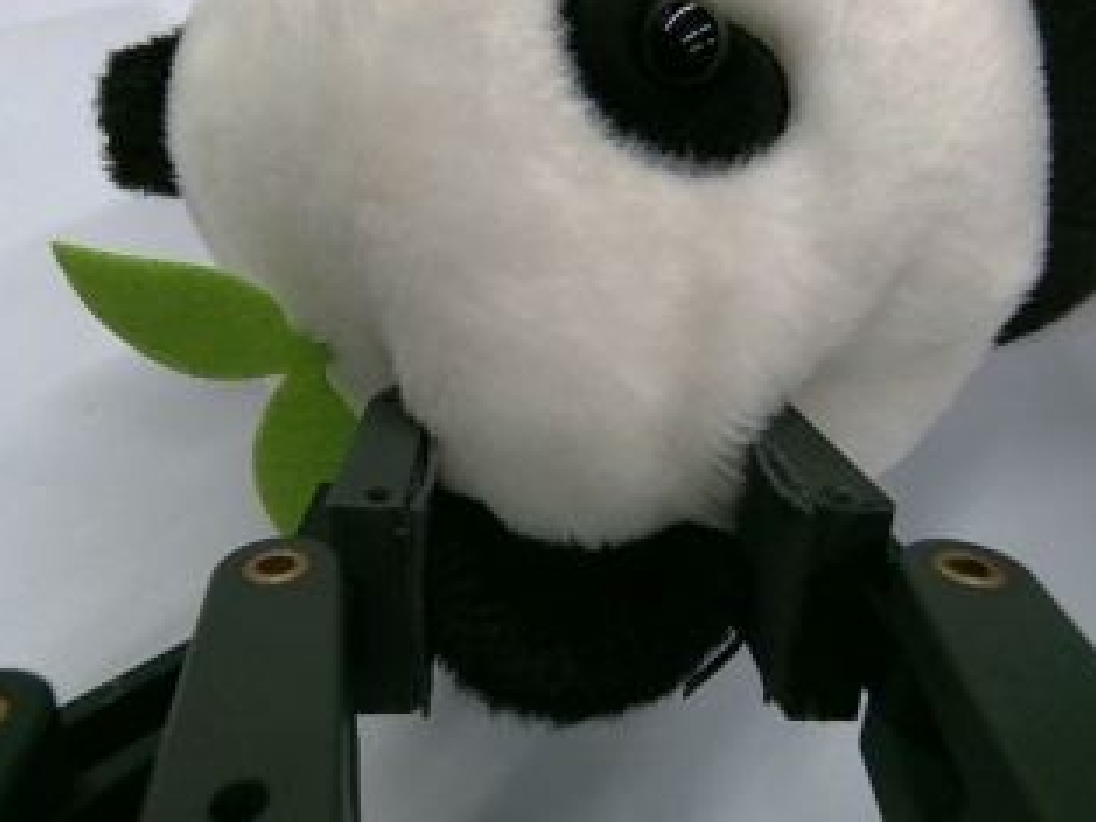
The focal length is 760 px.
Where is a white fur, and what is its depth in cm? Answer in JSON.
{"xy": [597, 302], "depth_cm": 9.7}
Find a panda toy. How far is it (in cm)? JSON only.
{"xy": [635, 215], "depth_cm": 9.5}
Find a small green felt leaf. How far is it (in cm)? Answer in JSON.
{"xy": [201, 323], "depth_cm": 11.0}
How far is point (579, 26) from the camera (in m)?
0.091
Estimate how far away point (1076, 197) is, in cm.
11.4
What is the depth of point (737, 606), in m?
0.087
